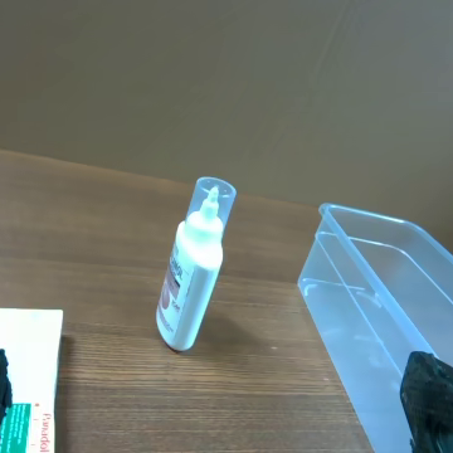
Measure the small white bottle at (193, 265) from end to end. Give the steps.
Real size ≈ 14.1 cm
Edges: (173, 348), (216, 177)
Size in pixels = sqrt((216 - 173)^2 + (348 - 177)^2) = 176 px
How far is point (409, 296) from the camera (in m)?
0.454
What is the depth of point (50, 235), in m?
0.420
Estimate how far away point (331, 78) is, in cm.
56.8
